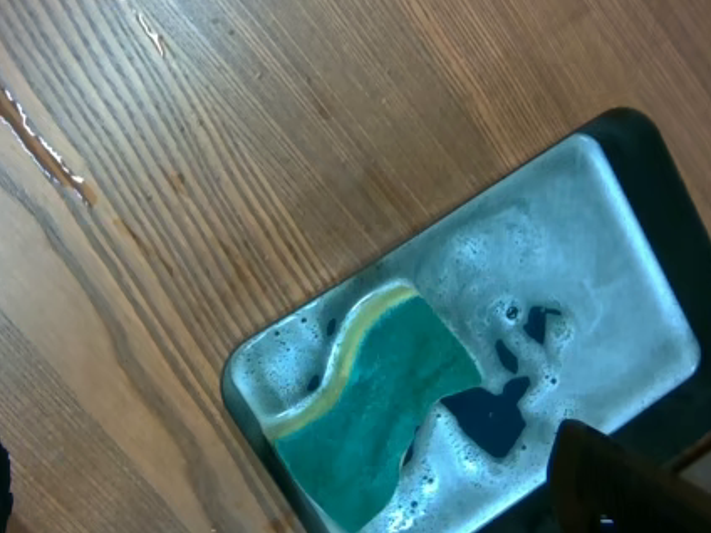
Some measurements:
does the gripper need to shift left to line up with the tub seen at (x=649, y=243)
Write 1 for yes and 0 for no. 0
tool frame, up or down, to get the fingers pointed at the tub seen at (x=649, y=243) down
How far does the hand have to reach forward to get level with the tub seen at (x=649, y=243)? 0.231 m
